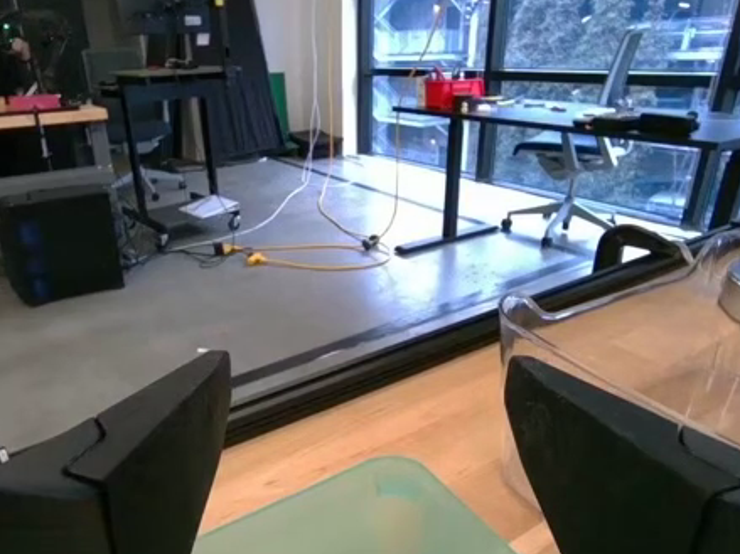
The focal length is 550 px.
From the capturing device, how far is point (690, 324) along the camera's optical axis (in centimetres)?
51.7

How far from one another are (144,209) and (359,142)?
103.99 inches

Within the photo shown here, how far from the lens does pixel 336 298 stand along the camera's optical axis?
2554mm

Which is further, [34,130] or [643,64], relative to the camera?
[643,64]

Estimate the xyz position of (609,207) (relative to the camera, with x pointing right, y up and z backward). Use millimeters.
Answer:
(1491, 435, -3593)

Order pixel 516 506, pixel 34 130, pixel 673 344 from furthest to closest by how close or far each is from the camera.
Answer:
pixel 34 130
pixel 673 344
pixel 516 506

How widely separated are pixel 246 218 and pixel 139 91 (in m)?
1.094

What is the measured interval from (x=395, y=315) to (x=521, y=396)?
2299 millimetres

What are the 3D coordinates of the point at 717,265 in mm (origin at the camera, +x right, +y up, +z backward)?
(349, 12, -587)

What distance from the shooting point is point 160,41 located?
305.9cm

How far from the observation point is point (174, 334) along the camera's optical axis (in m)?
2.198

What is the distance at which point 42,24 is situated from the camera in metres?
2.203

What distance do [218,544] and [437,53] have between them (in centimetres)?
468.3

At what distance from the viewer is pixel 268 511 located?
0.221 m

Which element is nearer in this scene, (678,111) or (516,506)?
(516,506)

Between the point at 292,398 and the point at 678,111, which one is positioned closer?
the point at 292,398

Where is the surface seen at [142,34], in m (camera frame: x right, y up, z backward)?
(-1.207, 1.287, -2.776)

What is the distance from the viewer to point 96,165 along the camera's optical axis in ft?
8.370

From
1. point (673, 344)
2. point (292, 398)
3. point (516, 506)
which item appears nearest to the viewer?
point (516, 506)

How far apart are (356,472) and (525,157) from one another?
4.176m

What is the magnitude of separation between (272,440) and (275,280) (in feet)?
7.927

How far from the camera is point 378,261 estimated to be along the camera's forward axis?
2.997m

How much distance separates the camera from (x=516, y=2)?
12.699ft
